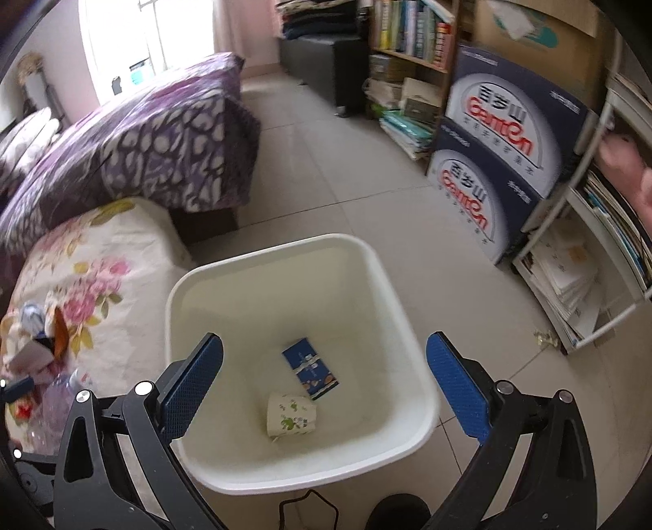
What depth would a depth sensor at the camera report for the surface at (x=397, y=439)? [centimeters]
18.5 cm
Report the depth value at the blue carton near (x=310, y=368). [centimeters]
41.5 cm
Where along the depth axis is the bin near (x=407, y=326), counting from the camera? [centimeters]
20.8 cm
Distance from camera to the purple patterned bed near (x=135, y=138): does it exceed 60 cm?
nope
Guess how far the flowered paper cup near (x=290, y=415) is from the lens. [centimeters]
35.2 cm
